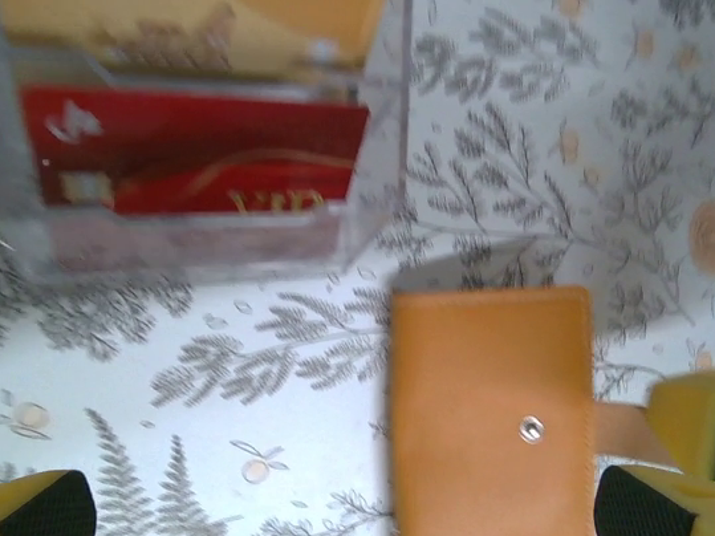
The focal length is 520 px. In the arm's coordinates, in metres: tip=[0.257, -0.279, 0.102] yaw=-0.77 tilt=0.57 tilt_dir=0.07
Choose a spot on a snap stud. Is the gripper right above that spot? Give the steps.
Snap stud: at (532, 429)
Spot straight below the gripper: (237, 396)
Error right in the picture ≈ 0.103 m
Error up in the picture ≈ -0.017 m
Picture right, in the arm's axes = (cos(yaw), sin(yaw)) = (cos(-0.77), sin(-0.77)) = (0.718, -0.696)
Picture up, in the arm's axes = (-sin(yaw), cos(yaw)) = (0.696, 0.718)
Move = error right × picture right + error up × picture up = 0.103 × (0.718, -0.696) + (-0.017) × (0.696, 0.718) = (0.062, -0.084) m
New position = tip + move = (0.257, -0.279) + (0.062, -0.084) = (0.319, -0.363) m
Distance to move = √(0.062² + (-0.084)²) = 0.104 m
Lined up (within 0.02 m)? 0.104 ≥ 0.02, so no
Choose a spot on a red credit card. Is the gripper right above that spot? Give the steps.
Red credit card: at (196, 157)
Spot straight below the gripper: (237, 396)
Error right in the picture ≈ -0.017 m
Error up in the picture ≈ 0.072 m
Picture right, in the arm's axes = (cos(yaw), sin(yaw)) = (cos(-0.77), sin(-0.77)) = (0.718, -0.696)
Picture up, in the arm's axes = (-sin(yaw), cos(yaw)) = (0.696, 0.718)
Move = error right × picture right + error up × picture up = -0.017 × (0.718, -0.696) + 0.072 × (0.696, 0.718) = (0.038, 0.064) m
New position = tip + move = (0.257, -0.279) + (0.038, 0.064) = (0.295, -0.215) m
Distance to move = √(0.038² + 0.064²) = 0.074 m
Lined up (within 0.02 m)? 0.074 ≥ 0.02, so no
